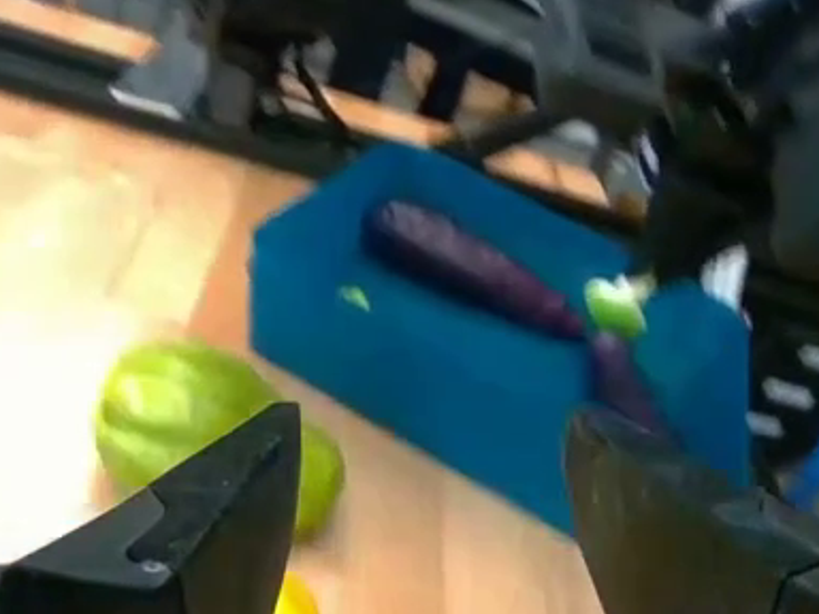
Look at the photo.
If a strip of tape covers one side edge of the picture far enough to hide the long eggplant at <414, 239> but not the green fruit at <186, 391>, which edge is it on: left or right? right
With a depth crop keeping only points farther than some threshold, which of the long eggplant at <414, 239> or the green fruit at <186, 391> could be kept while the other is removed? the long eggplant
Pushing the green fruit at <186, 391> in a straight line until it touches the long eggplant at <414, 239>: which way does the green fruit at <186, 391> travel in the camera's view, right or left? right
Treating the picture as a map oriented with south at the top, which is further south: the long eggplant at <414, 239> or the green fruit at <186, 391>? the long eggplant
